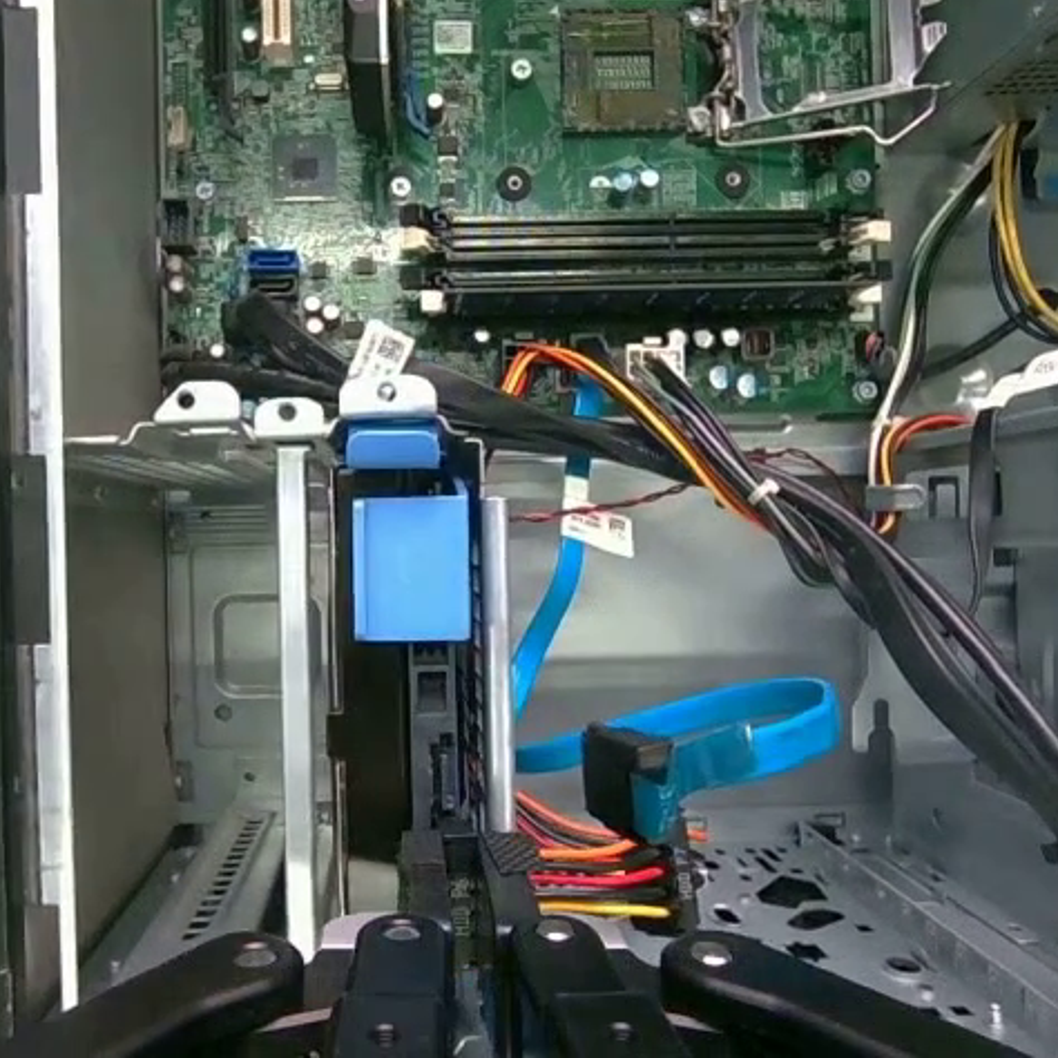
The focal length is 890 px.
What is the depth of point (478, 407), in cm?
23.4
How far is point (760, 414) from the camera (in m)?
0.305
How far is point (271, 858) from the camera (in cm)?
25.9
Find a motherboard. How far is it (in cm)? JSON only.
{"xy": [487, 170], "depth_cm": 30.0}
